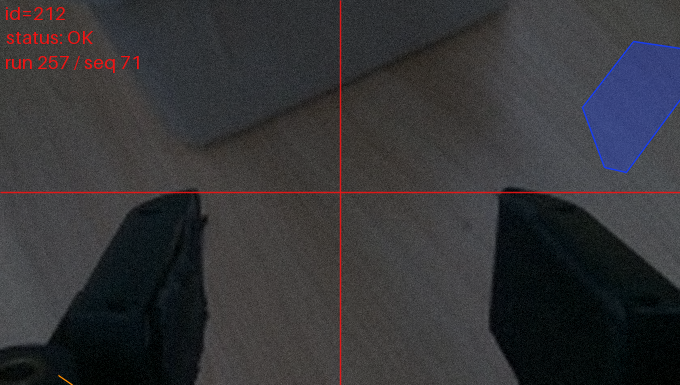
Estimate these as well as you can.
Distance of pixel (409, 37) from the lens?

The distance between the camera and pixel (409, 37) comes out to 27.4 cm.

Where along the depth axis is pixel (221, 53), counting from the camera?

From the viewpoint of this photo, pixel (221, 53) is 22.4 cm away.

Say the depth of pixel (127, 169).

The camera is separated from pixel (127, 169) by 27.8 cm.

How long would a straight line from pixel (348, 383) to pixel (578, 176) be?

The actual distance between pixel (348, 383) and pixel (578, 176) is close to 11.7 cm.

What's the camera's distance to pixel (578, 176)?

Judging by eye, pixel (578, 176) is 27.4 cm from the camera.

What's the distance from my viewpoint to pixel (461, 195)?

The z-distance from the camera to pixel (461, 195) is 27.2 cm.

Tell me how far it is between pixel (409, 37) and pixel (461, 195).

The Euclidean distance from pixel (409, 37) to pixel (461, 195) measures 6.4 cm.

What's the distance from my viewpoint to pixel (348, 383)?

Seen from the camera, pixel (348, 383) lies at a depth of 24.7 cm.

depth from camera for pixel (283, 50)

Looking through the camera, pixel (283, 50) is about 23.9 cm away.

